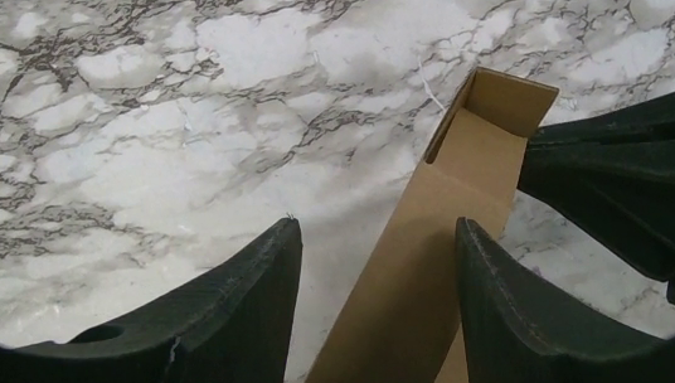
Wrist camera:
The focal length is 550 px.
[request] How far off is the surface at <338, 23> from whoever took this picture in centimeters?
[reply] 29.7 centimetres
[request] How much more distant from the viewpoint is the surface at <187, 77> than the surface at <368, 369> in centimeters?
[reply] 14.5 centimetres
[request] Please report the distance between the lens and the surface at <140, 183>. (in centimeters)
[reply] 27.7 centimetres
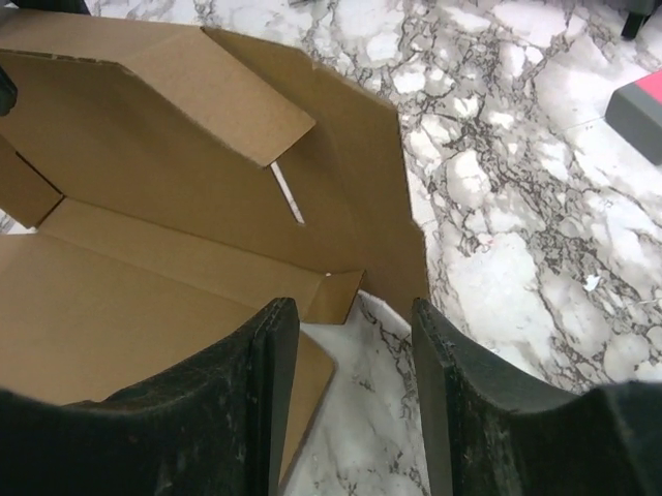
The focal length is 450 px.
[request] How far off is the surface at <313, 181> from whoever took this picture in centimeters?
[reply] 15.5 centimetres
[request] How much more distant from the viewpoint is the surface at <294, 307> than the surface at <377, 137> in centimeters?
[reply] 3.4 centimetres
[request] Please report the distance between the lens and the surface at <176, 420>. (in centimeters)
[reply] 6.4 centimetres
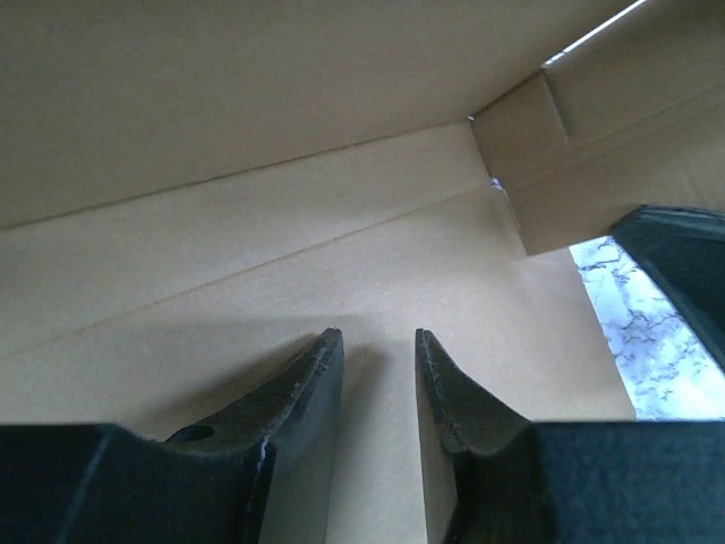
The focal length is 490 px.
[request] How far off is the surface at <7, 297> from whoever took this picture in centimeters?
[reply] 11.5 centimetres
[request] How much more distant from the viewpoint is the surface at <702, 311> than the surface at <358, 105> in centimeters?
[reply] 2.2 centimetres
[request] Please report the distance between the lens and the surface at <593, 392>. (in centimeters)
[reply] 19.9 centimetres
